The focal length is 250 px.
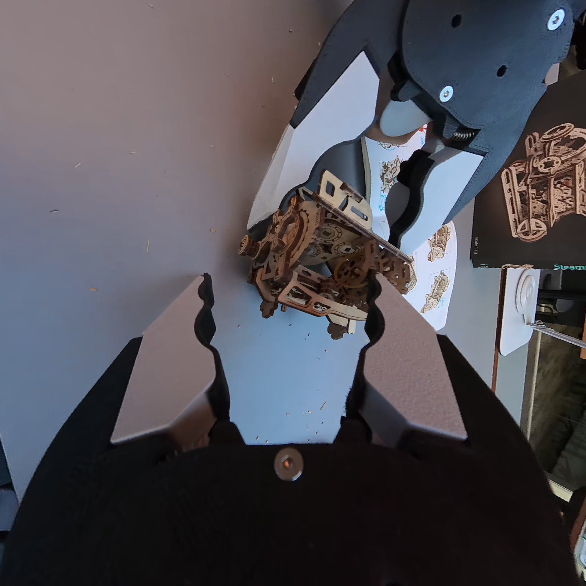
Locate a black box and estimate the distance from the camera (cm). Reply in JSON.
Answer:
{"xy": [538, 197], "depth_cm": 28.1}

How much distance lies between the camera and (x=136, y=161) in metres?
0.135

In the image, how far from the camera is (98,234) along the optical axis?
0.425 feet

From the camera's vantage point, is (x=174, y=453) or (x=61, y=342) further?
(x=61, y=342)

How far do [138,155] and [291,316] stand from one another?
0.467 feet

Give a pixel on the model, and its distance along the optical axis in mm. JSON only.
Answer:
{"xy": [316, 260], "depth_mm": 180}

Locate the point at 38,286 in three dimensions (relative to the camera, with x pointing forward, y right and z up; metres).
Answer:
(0.119, -0.124, 0.003)

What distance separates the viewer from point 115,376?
73 millimetres

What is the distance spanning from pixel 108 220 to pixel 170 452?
126mm

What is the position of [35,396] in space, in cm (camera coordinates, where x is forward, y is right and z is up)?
(12.3, -12.9, -5.2)

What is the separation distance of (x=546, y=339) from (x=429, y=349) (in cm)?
487.6

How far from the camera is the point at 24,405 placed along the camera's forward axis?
12.1 centimetres

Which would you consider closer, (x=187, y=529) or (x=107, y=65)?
(x=187, y=529)

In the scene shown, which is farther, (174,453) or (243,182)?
(243,182)

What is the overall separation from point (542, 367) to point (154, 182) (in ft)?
16.572

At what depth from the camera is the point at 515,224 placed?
0.301m

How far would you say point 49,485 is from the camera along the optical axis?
0.051 m

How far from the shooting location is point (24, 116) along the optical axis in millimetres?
111

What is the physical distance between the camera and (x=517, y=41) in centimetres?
10.2
